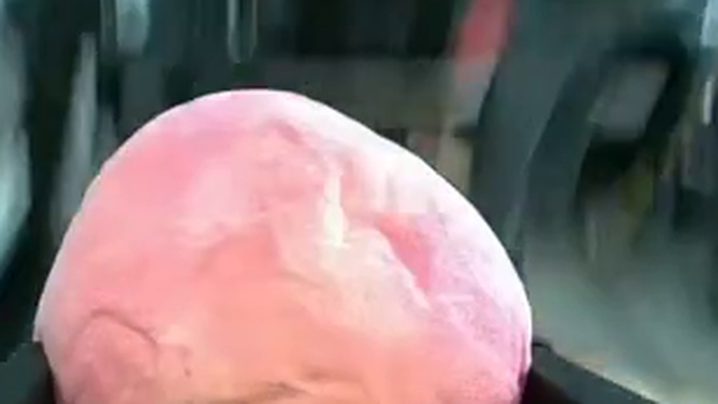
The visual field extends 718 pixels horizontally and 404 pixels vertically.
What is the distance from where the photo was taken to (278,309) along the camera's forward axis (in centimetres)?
9.2

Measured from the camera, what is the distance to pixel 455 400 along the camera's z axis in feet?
0.310

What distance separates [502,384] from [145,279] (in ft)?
0.154

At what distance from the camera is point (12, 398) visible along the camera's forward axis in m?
0.078

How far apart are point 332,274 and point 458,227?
0.021m

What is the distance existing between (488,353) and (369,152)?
0.032 meters

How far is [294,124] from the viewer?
0.109 meters

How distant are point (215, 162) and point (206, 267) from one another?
1.8 cm

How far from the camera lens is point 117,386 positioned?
0.279 feet

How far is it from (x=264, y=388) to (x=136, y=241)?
27mm

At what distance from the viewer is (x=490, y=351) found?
0.328 ft

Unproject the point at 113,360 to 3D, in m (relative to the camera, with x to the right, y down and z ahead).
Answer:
(-0.029, 0.019, 0.086)

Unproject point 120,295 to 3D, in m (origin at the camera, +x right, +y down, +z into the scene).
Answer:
(-0.030, 0.012, 0.091)

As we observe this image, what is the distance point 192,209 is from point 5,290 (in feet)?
1.826

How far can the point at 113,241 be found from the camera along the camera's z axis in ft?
0.321

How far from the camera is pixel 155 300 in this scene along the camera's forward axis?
3.56 inches

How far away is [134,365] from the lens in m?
0.086

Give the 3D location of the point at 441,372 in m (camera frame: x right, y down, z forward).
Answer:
(0.010, 0.021, 0.095)
